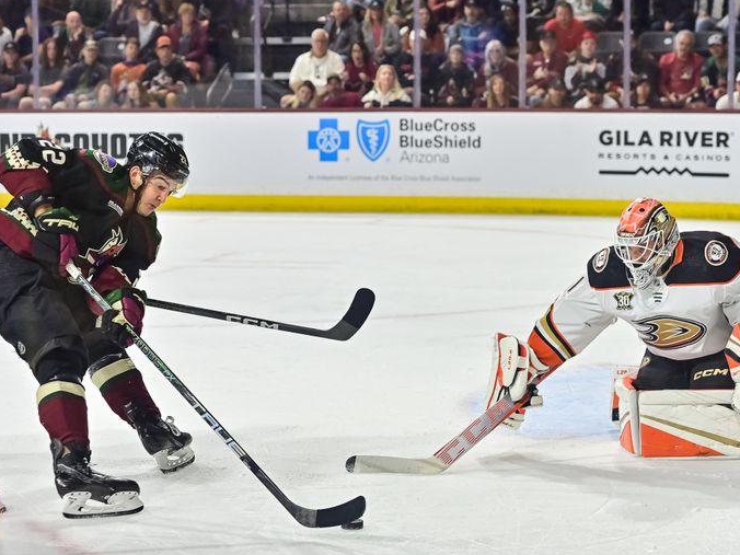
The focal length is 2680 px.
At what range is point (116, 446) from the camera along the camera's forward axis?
296 inches

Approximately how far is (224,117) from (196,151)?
320 millimetres

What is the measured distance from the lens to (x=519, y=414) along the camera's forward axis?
23.6 feet

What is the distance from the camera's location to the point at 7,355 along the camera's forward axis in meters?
9.85

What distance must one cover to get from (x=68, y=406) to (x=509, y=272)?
25.2 ft

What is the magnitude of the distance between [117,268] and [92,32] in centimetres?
1289

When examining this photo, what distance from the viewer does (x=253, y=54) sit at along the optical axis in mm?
19285

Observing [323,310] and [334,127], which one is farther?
[334,127]

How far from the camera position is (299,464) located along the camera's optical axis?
23.5 feet

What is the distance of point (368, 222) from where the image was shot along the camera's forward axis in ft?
58.4

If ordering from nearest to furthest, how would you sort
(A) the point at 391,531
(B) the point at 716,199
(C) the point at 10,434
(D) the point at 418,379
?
(A) the point at 391,531
(C) the point at 10,434
(D) the point at 418,379
(B) the point at 716,199

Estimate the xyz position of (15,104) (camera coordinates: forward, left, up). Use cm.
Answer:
(1946, 257, 126)

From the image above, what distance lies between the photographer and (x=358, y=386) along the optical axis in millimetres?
8852

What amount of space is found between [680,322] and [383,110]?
39.1 ft

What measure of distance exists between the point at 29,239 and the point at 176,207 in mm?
13081

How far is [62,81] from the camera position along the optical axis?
19.5 m

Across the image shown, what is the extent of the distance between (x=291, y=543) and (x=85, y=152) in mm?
1506

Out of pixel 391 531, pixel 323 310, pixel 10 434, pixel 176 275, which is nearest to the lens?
pixel 391 531

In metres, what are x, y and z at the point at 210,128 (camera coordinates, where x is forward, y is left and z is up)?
(19.35, 1.15, 1.07)

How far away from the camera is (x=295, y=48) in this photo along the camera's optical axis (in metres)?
19.4

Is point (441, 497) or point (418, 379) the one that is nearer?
point (441, 497)

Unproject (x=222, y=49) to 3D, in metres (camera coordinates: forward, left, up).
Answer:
(19.43, 1.07, 1.65)

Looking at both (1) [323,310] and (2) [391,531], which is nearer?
(2) [391,531]
